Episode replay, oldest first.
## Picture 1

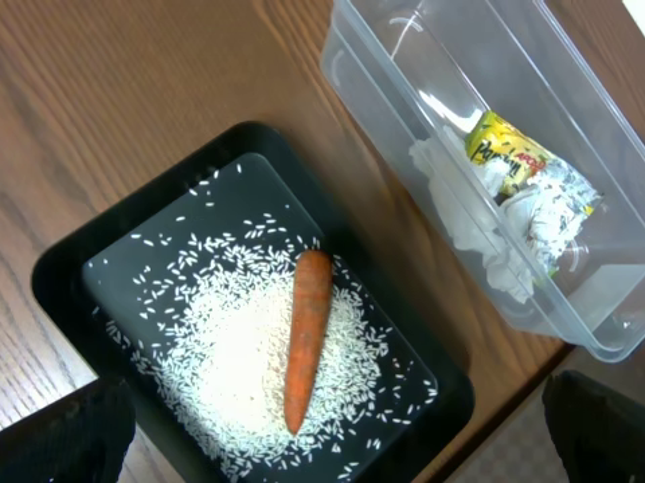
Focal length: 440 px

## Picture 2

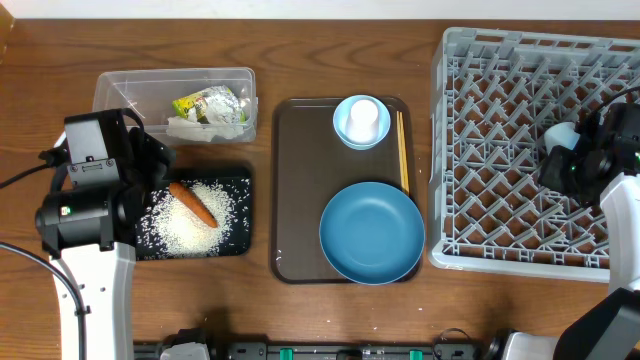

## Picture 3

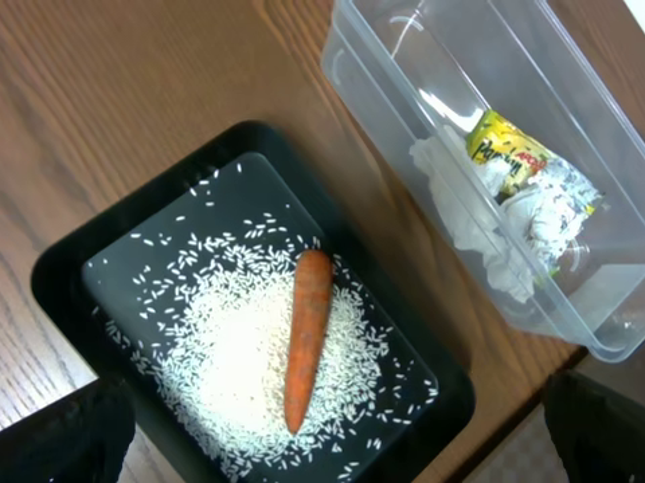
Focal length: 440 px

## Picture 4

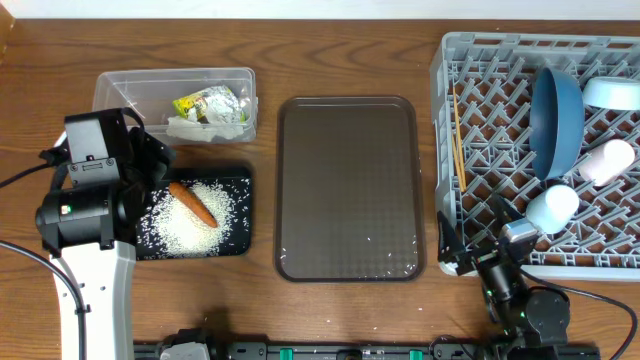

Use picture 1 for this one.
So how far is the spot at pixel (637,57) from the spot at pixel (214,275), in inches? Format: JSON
{"estimate_in": 18.7}

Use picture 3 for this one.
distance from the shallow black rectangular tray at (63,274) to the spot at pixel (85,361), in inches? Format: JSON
{"estimate_in": 2.4}

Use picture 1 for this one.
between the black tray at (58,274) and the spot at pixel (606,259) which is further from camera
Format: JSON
{"estimate": "spot at pixel (606,259)"}

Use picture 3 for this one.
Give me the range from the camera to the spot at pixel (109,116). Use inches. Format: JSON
{"estimate_in": 12.7}

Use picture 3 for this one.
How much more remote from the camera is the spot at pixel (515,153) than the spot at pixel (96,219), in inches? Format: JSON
{"estimate_in": 2.5}

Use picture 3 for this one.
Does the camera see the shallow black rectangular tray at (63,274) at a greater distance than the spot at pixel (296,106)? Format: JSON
{"estimate": false}

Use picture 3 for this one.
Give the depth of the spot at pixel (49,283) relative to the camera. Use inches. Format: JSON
{"estimate_in": 11.2}

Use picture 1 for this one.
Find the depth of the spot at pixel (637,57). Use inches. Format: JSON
{"estimate_in": 17.3}

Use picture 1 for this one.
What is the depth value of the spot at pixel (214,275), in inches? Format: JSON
{"estimate_in": 12.7}

